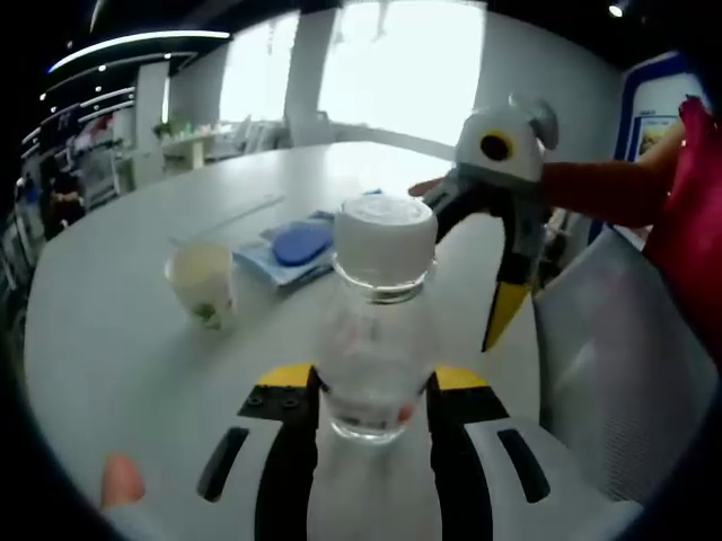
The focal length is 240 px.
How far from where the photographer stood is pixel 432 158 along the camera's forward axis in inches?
65.48

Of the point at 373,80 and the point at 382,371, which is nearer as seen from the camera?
the point at 382,371

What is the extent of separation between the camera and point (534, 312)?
0.33m

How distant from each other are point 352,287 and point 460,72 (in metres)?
2.62

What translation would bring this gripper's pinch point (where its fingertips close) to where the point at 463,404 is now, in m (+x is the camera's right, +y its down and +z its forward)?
(0.034, -0.003, -0.057)

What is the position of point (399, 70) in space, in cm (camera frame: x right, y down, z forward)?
(31.1, -204.9, 188.4)

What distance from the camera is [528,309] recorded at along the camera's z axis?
1.045 ft

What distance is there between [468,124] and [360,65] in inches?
111.89

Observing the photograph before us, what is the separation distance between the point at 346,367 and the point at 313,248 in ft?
0.93

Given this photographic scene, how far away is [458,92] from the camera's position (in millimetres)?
1770

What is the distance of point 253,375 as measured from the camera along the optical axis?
0.18 metres

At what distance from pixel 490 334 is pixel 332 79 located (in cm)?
309.4

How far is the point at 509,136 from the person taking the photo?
0.13 metres

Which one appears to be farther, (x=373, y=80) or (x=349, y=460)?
(x=373, y=80)

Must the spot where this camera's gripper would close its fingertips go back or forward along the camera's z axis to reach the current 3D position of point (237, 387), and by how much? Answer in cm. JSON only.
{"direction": "forward", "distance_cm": 4.4}

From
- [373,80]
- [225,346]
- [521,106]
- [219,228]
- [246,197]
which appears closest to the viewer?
[521,106]

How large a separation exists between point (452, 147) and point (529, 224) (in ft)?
7.63

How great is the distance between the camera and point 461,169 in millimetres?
175

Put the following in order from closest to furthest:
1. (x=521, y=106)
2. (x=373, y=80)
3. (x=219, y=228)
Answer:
(x=521, y=106)
(x=219, y=228)
(x=373, y=80)

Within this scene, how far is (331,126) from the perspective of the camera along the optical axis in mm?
1584

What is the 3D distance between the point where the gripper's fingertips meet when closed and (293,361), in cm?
11.5

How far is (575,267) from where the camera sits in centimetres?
27.6

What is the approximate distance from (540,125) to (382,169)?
0.90 m

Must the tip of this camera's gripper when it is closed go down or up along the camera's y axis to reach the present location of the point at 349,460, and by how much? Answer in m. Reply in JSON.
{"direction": "down", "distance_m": 0.098}

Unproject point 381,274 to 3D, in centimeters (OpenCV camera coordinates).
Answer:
(0.3, 0.3, 6.7)

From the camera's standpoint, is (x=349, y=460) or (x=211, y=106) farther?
(x=211, y=106)

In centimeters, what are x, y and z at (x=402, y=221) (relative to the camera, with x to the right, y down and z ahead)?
(0.9, -1.2, 6.4)
